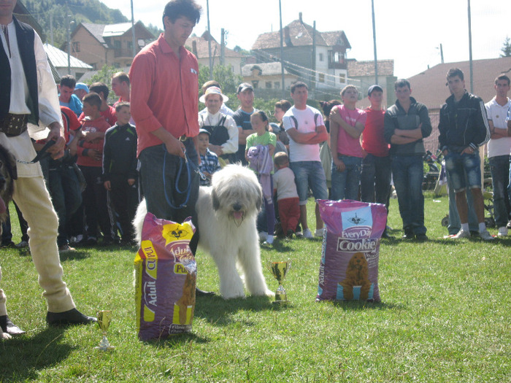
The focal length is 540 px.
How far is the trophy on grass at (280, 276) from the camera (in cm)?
452.7
